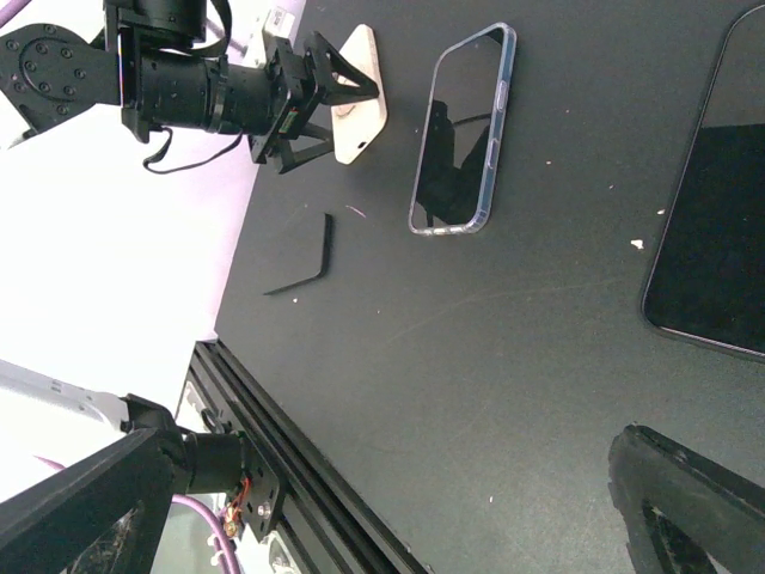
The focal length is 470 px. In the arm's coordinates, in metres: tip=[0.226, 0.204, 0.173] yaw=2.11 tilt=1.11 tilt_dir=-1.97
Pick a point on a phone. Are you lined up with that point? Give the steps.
Phone: at (452, 194)
Where the gripper would land if lowered vertically: (698, 455)
Error right in the picture ≈ -0.117 m
Error up in the picture ≈ 0.180 m
Picture right, in the arm's axes = (cos(yaw), sin(yaw)) = (cos(2.11), sin(2.11)) = (-0.513, 0.858)
Picture up, in the arm's axes = (-sin(yaw), cos(yaw)) = (-0.858, -0.513)
Move = error right × picture right + error up × picture up = -0.117 × (-0.513, 0.858) + 0.180 × (-0.858, -0.513) = (-0.094, -0.193) m
Target = tip + move = (0.226, 0.204) + (-0.094, -0.193) = (0.132, 0.011) m
Distance to move = √((-0.094)² + (-0.193)²) = 0.215 m
Lined up (within 0.02 m)? 0.215 ≥ 0.02, so no
